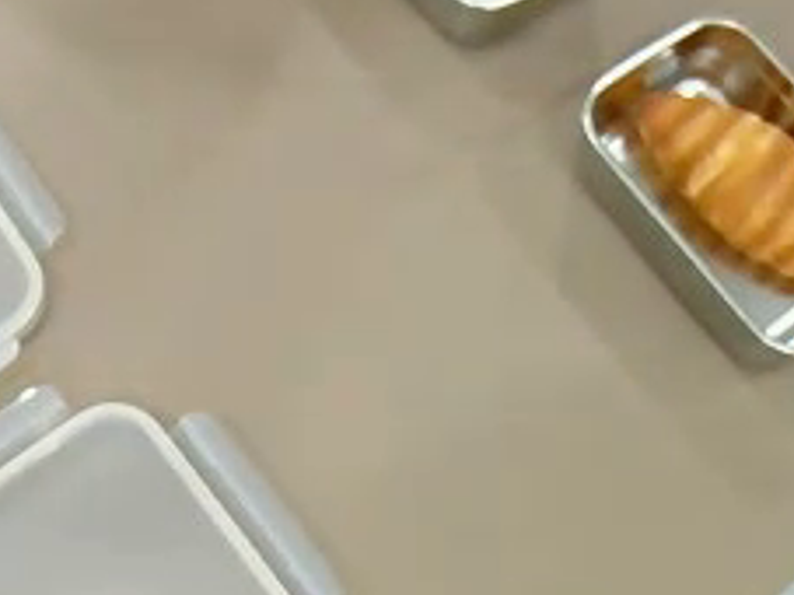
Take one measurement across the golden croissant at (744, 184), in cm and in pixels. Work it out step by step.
Real size ~ 6.9 cm
Opposite edges: (703, 227), (789, 140)
Size in pixels = sqrt((789 - 703)**2 + (227 - 140)**2) = 122 px
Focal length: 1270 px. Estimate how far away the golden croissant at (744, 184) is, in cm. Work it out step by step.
Distance from the camera = focal length * real size / size in pixels = 1270 * 6.9 / 122 = 71.8 cm
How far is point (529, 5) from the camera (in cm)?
69.9
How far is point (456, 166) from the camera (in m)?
0.691
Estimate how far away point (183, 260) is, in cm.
65.0
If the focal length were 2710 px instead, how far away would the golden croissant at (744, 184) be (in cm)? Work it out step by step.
Distance from the camera = focal length * real size / size in pixels = 2710 * 6.9 / 122 = 153.3 cm
